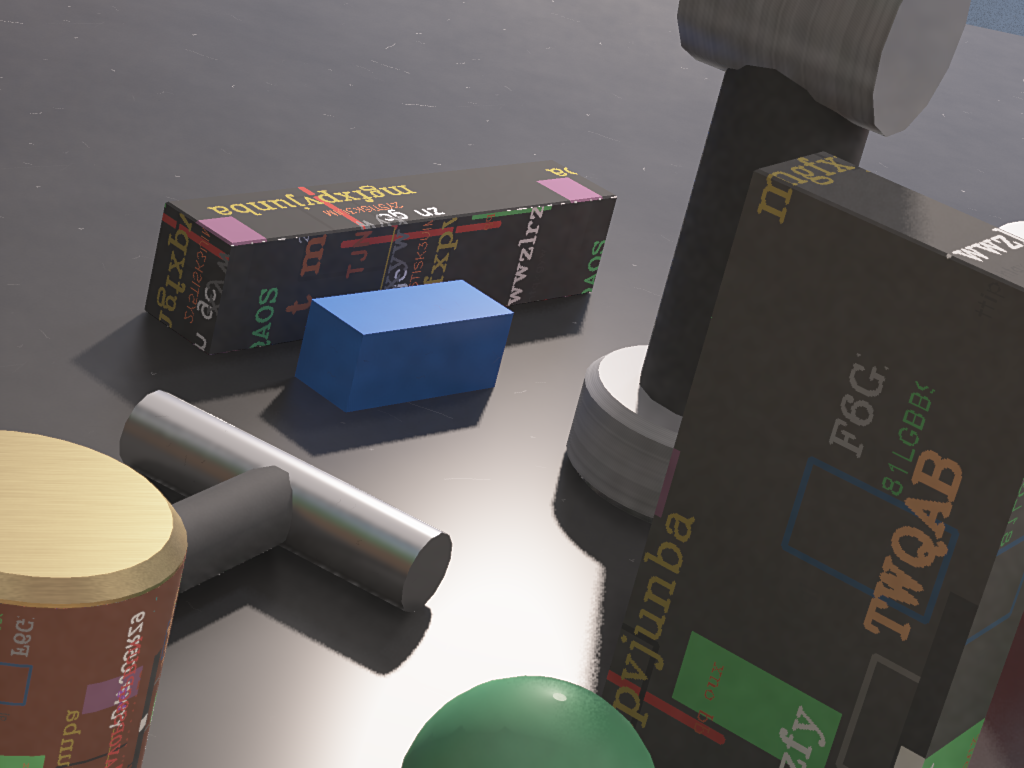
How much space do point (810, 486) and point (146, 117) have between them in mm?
535

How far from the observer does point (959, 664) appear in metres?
0.672

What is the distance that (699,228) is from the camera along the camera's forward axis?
0.875 metres

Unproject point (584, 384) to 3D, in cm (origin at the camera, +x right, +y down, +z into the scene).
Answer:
(2.5, 0.0, 91.1)

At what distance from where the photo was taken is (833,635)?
69.1cm

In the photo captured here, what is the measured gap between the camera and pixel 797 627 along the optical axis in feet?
2.287

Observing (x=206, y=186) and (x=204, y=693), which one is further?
(x=206, y=186)

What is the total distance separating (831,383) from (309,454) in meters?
0.254

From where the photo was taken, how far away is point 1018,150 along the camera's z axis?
142.2 cm

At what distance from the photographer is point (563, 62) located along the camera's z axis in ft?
4.495

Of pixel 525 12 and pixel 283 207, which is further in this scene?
pixel 525 12

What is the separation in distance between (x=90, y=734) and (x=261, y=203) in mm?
416

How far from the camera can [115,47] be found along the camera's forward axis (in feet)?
4.001

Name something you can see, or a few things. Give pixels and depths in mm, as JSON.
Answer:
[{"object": "hammer", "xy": [276, 506], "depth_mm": 793}]

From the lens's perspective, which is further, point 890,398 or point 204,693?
point 204,693

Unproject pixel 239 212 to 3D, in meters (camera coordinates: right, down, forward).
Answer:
(-0.098, -0.062, 0.943)

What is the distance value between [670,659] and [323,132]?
51.1cm

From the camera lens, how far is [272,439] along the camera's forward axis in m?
0.883
